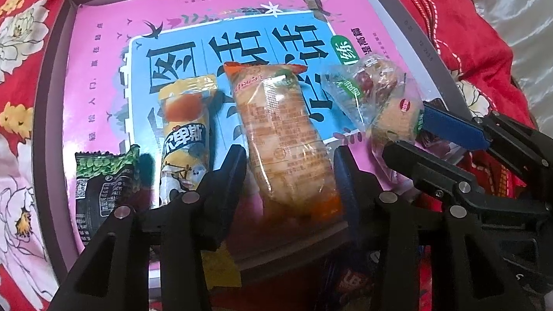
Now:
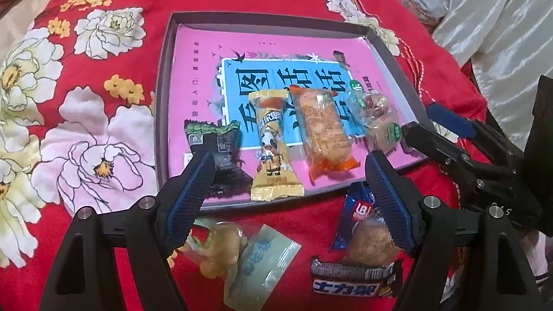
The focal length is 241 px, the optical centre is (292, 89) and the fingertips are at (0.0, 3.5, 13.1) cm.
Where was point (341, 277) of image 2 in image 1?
out of view
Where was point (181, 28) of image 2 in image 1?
[82, 10]
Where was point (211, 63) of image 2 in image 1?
[115, 49]
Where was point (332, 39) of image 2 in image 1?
out of view
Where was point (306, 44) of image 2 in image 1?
out of view
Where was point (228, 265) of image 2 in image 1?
out of view
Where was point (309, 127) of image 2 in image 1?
[252, 146]
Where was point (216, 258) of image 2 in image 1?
out of view
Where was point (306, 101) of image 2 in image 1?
[245, 94]
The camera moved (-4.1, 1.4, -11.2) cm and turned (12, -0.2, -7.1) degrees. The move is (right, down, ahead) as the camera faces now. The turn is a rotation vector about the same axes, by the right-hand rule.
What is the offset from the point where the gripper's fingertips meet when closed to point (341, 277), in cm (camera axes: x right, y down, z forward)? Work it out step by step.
Same point in image 1: out of view, so can't triangulate
Depth: about 14.3 cm
Right of the camera: about 3.8 cm
Down from the camera: about 14.7 cm
From the fingertips = (right, down, depth) - fingertips = (3.8, 14.7, 14.3) - (0.0, 3.5, 13.1) = (3.8, 11.2, 1.2) cm
Between the fingers? no
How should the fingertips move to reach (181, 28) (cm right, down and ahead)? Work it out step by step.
Same point in image 1: (82, 10)
Lens distortion: too large to triangulate
Depth: about 27.1 cm
Right of the camera: about -13.7 cm
Down from the camera: about -7.6 cm
From the fingertips = (right, down, depth) - fingertips = (-13.7, -7.6, 27.1) - (0.0, 3.5, 13.1) = (-13.7, -11.1, 14.0) cm
Between the fingers? no
